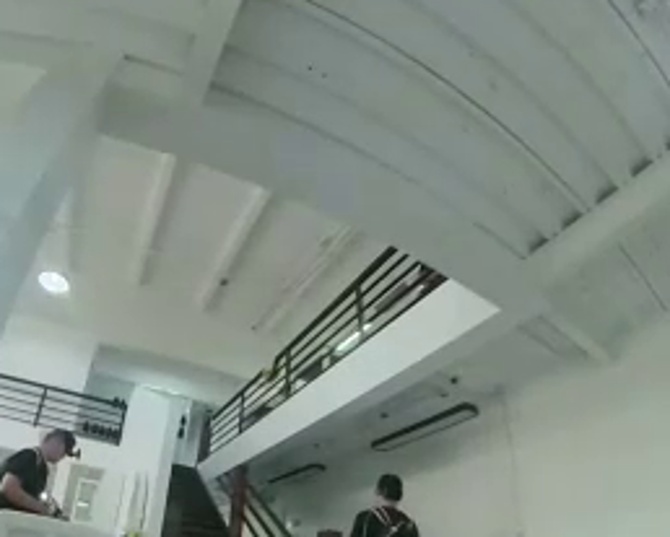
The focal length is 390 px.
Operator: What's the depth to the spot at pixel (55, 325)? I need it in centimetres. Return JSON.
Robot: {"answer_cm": 508.9}
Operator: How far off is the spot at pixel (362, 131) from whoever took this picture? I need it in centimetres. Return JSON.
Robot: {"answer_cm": 193.6}
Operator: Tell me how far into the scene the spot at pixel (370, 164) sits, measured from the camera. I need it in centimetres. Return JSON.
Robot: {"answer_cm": 198.9}
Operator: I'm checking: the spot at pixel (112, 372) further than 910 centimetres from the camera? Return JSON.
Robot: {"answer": false}
